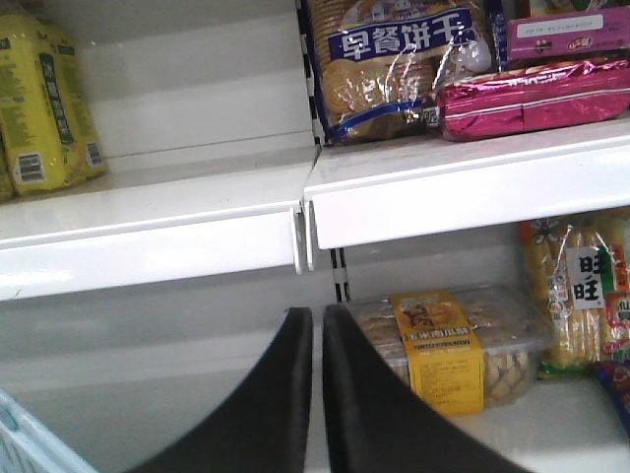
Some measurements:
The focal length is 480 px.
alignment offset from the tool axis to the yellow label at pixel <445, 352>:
13.1 centimeters to the right and 22.1 centimeters down.
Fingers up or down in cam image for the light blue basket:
Down.
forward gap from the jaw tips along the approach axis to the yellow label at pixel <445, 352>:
29.7 centimeters.
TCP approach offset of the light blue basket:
12.2 centimeters.
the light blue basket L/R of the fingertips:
Left.
